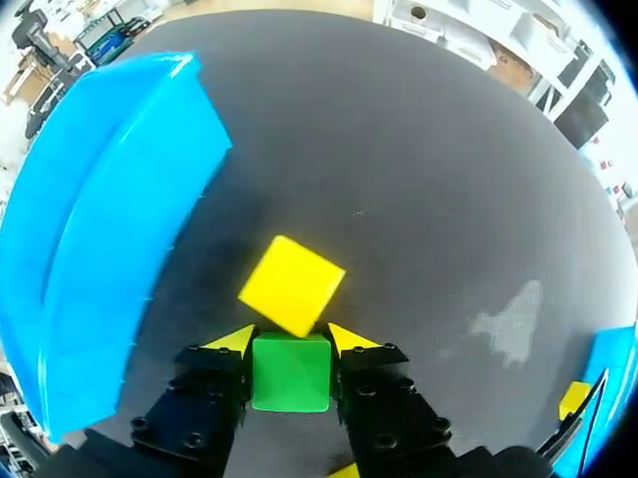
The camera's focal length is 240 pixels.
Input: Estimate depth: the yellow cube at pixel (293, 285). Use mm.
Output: about 84 millimeters
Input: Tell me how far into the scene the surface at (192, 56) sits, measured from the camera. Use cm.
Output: about 6.8 centimeters
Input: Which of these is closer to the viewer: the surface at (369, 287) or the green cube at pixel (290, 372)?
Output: the green cube at pixel (290, 372)
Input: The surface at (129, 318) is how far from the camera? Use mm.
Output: about 98 millimeters
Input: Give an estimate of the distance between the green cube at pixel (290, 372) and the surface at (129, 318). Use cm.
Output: about 9.7 centimeters
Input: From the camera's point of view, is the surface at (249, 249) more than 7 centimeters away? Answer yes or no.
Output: yes
